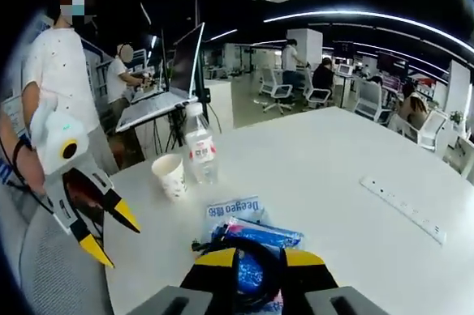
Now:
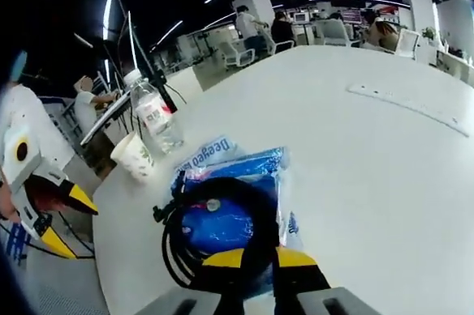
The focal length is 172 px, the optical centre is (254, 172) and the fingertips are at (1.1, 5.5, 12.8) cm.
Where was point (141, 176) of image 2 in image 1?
[173, 196]
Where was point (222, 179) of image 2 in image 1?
[252, 241]
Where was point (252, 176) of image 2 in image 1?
[274, 247]
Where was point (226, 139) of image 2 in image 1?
[258, 202]
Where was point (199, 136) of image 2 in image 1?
[232, 181]
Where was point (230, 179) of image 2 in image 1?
[257, 244]
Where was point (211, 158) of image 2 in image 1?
[242, 212]
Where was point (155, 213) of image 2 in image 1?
[193, 244]
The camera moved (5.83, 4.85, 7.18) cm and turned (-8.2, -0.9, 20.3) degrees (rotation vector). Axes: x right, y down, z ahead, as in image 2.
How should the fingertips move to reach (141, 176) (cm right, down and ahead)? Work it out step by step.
Match in image 1: (173, 196)
Lens distortion: too large to triangulate
Depth by eye ~ 25.1 cm
Right of the camera ~ -19.7 cm
Down from the camera ~ 0.6 cm
From the fingertips = (right, down, depth) - fingertips = (-19.7, 0.6, 25.1) - (1.1, 5.5, 12.8) = (-20.8, -4.9, 12.3) cm
Between the fingers? no
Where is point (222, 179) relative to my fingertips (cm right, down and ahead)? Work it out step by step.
Match in image 1: (252, 241)
Lens distortion: small
Corrected for the turn = (252, 241) rotated by (8.2, 0.9, -20.3) degrees = (274, 210)
Shift in x = 274 - 222 = 52 px
Pixels from centre = 274 - 254 = 20 px
Depth = (focal length * move right - pixels from centre * move ahead) / shift = (172 * 5.83 - 20 * 7.18) / 52 = (1002.76 - 143.6) / 52 = 859.16 / 52 = 16.5 cm
Right of the camera = (x - centre x) * depth / focal length = (222 - 254) * 16.5 / 172 = -3.1 cm
Down from the camera = (y - centre y) * depth / focal length = (179 - 172) * 16.5 / 172 = 0.7 cm
From the fingertips = (right, down, depth) - fingertips = (-3.1, 0.7, 16.5) - (1.1, 5.5, 12.8) = (-4.2, -4.8, 3.7) cm
Between the fingers? no
